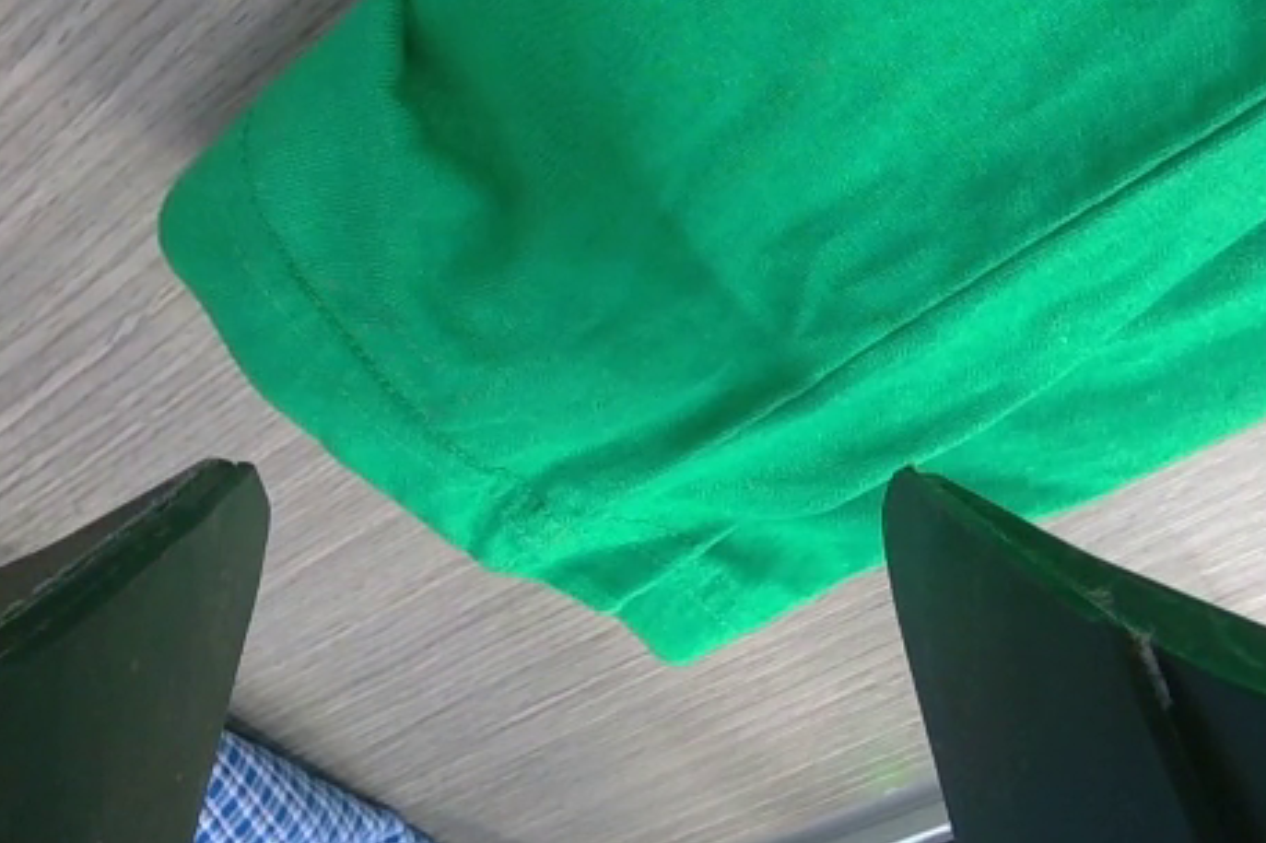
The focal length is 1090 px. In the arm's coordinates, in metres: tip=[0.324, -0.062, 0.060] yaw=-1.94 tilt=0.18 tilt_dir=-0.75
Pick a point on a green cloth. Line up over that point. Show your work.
Green cloth: at (960, 89)
Where the gripper would land: (565, 406)
Gap right in the image ≈ 0.050 m
Gap up in the image ≈ 0.047 m
Image right, in the arm's axes = (cos(yaw), sin(yaw)) = (cos(-1.94), sin(-1.94)) = (-0.361, -0.933)
Image up, in the arm's axes = (-sin(yaw), cos(yaw)) = (0.933, -0.361)
Move = gap right * image right + gap up * image up = 0.050 * (-0.361, -0.933) + 0.047 * (0.933, -0.361) = (0.026, -0.064) m
Goal = tip + move = (0.324, -0.062) + (0.026, -0.064) = (0.350, -0.126) m
Length of the move = sqrt(0.026^2 + (-0.064)^2) = 0.069 m
Lined up to begin with (within 0.02 m)? 0.069 >= 0.02, so no
